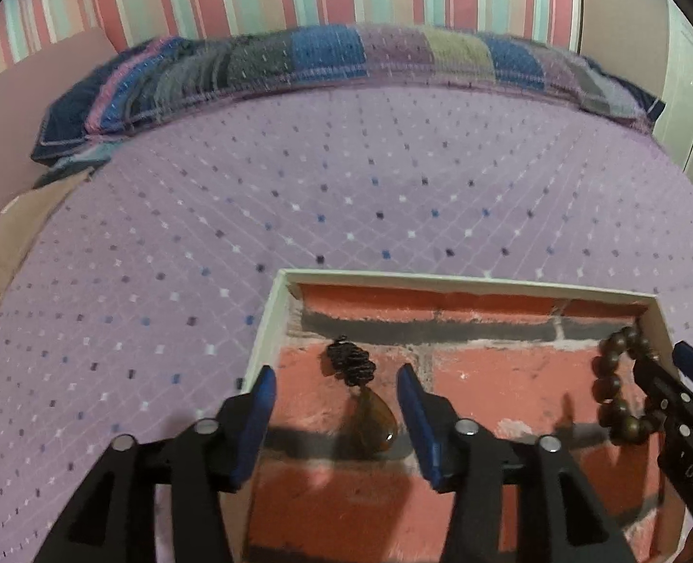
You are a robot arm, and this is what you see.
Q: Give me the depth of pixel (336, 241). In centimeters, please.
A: Approximately 25.3 cm.
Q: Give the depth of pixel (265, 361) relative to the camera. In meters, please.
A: Close to 0.166 m.
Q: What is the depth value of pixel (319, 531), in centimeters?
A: I'd estimate 12.1 cm.
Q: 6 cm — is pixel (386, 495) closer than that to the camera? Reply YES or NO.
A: NO
